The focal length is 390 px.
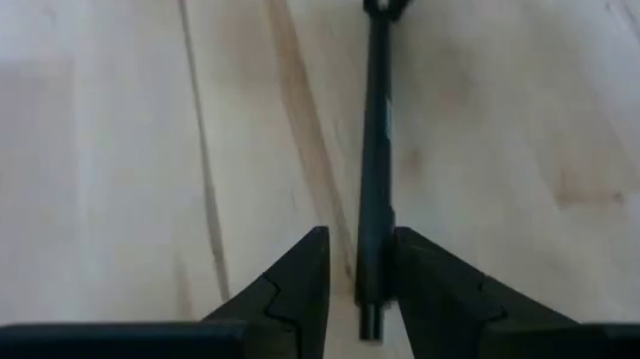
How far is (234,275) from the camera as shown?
13.1 cm

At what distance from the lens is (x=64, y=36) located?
15.6 cm

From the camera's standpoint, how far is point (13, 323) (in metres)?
0.117

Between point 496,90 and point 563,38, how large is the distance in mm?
58

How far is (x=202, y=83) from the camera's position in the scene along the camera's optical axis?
157mm

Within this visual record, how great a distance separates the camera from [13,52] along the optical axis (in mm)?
151

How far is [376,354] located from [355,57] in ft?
0.399

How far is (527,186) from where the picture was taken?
159mm

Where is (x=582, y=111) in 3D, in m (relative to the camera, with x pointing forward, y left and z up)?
(0.178, -0.124, 0.032)

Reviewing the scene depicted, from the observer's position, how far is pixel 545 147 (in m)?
0.167

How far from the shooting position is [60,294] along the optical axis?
122 mm

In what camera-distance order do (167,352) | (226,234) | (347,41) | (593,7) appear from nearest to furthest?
(167,352) → (226,234) → (347,41) → (593,7)

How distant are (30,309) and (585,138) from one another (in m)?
0.225

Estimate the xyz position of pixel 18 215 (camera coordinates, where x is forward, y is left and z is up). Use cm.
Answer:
(12.9, 10.0, -1.2)

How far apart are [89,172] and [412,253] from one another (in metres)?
0.115

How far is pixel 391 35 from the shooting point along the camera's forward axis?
0.590 feet

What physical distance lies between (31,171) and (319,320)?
118 millimetres

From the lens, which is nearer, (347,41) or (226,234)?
(226,234)

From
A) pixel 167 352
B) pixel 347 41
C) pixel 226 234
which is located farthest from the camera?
pixel 347 41

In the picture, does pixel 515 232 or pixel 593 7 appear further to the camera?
pixel 593 7

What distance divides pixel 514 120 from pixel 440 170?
0.047 metres

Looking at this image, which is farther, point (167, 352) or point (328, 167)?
point (328, 167)

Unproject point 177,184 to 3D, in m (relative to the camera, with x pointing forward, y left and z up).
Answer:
(0.140, 0.051, -0.002)
